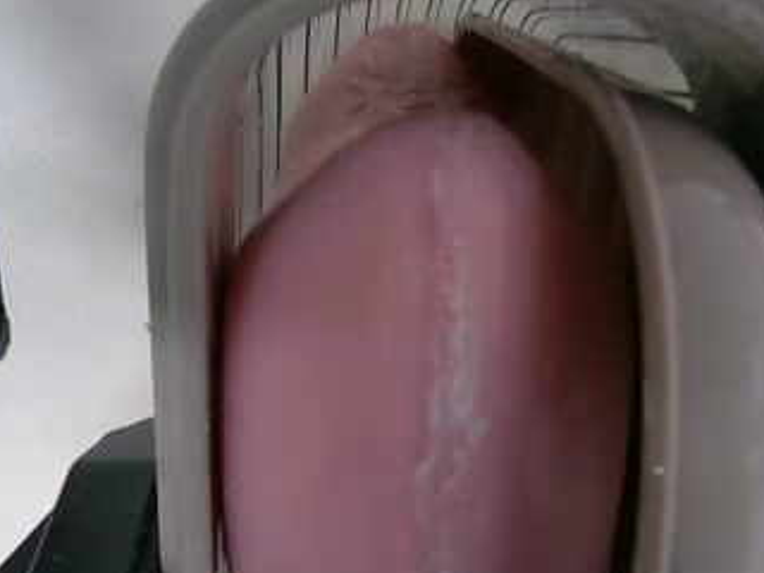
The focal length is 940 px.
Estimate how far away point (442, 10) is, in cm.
7.1
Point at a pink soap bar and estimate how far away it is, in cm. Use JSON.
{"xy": [428, 373], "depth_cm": 5.4}
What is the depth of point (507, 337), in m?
0.054
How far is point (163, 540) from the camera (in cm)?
6.3
